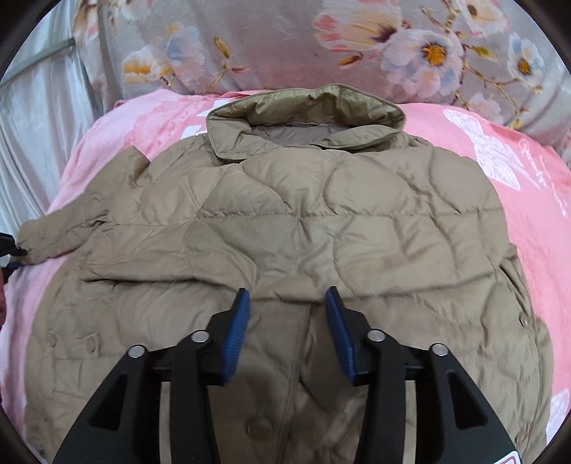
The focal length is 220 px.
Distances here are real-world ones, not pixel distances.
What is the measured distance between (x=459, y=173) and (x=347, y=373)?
221 mm

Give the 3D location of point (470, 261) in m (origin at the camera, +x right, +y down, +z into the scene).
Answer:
(0.142, 0.017, 0.126)

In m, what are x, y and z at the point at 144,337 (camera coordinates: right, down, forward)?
(-0.091, 0.062, 0.109)

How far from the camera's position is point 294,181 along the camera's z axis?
181 mm

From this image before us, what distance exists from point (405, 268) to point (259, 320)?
102 millimetres

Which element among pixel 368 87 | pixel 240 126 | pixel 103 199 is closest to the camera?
pixel 103 199

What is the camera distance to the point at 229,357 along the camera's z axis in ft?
0.235

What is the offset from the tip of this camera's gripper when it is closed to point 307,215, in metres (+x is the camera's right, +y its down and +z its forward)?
(0.016, -0.056, 0.048)

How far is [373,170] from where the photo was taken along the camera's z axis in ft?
0.608

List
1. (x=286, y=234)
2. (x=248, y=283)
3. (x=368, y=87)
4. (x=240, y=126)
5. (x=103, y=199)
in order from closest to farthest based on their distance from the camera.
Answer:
(x=248, y=283) → (x=286, y=234) → (x=103, y=199) → (x=240, y=126) → (x=368, y=87)

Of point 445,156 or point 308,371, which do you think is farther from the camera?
point 445,156

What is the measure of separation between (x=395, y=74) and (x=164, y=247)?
53.3 cm

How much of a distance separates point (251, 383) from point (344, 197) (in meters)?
0.149

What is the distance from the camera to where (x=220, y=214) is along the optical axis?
0.183m

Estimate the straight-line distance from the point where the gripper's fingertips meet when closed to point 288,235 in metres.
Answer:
0.051

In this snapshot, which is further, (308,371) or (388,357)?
(308,371)

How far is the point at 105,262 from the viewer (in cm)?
15.7

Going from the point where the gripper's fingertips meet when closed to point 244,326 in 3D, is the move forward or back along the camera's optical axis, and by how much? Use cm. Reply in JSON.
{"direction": "back", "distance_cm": 3.0}

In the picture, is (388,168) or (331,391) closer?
(331,391)

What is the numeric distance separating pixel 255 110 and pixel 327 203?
20.3cm

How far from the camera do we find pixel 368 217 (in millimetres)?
173

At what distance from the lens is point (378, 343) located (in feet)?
0.228

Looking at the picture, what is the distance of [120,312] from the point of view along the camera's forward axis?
124 mm

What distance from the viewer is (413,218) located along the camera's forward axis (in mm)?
168

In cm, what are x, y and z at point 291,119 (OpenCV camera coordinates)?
(0.7, -18.2, 29.8)

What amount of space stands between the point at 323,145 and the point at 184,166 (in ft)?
0.580

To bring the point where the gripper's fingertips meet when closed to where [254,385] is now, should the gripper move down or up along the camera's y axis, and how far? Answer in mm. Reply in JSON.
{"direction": "down", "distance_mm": 37}
